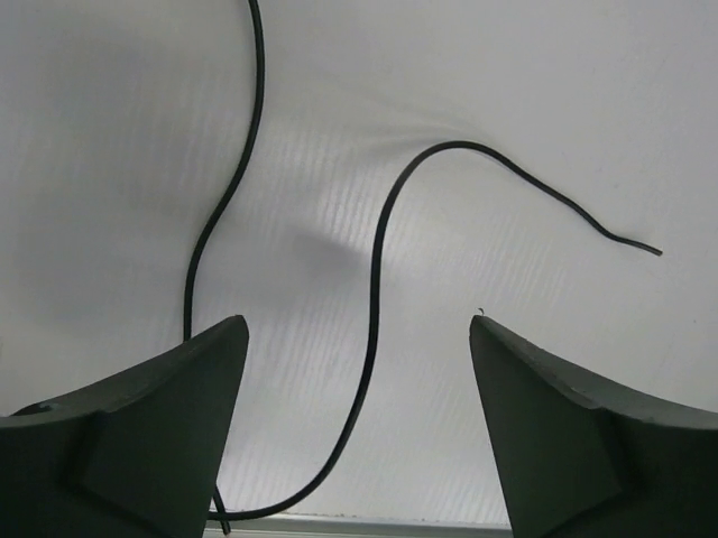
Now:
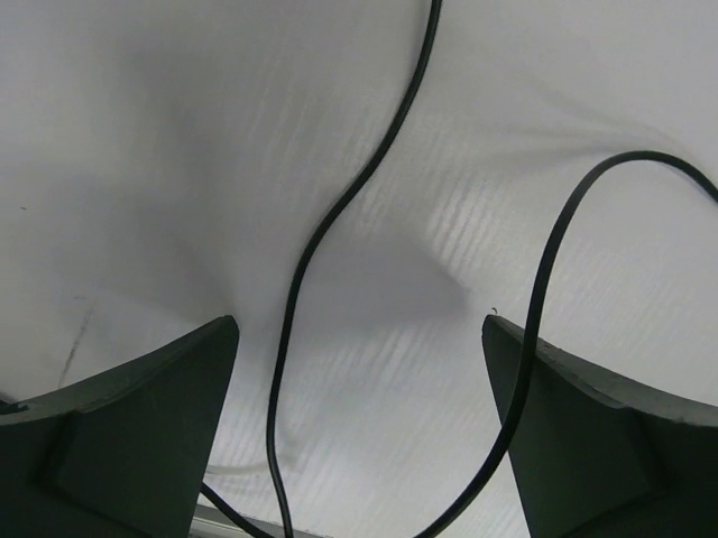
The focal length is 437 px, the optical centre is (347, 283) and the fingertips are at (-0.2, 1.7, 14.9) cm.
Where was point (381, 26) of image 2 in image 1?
[222, 72]
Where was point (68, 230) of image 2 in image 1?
out of view
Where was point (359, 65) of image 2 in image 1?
[209, 104]
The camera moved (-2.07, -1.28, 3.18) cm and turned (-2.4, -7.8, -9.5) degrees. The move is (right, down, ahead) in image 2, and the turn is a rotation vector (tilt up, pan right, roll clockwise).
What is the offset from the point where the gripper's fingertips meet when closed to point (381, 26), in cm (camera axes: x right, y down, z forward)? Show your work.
Match in image 1: (222, 72)
Lens distortion: small
With the camera's turn undone = (222, 72) rotated by (2.4, 7.8, 9.5) degrees = (320, 41)
Disparity in x = 320 - 381 = -61 px
Pixels from centre = 320 - 347 = -27 px
Depth = (focal length * move right - pixels from centre * move ahead) / disparity = (437 * (-2.07) - (-27) * 3.18) / (-61) = (-904.59 - (-85.86)) / (-61) = -818.73 / (-61) = 13.4 cm
Right of the camera ~ 1.1 cm
Down from the camera ~ -8.1 cm
Offset = (right, down, depth) - fingertips = (1.1, -8.1, 13.4) - (-0.2, 1.7, 14.9) = (1.3, -9.8, -1.5) cm
Between the fingers? no
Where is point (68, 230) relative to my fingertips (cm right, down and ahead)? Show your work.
Match in image 1: out of view, so can't triangulate
Depth by eye ~ 13.9 cm
Right of the camera = (x - centre x) * depth / focal length = (68 - 347) * 13.9 / 437 = -8.9 cm
Down from the camera = (y - centre y) * depth / focal length = (230 - 283) * 13.9 / 437 = -1.7 cm
Offset = (right, down, depth) - fingertips = (-8.9, -1.7, 13.9) - (-0.2, 1.7, 14.9) = (-8.7, -3.4, -1.0) cm
Between the fingers? no
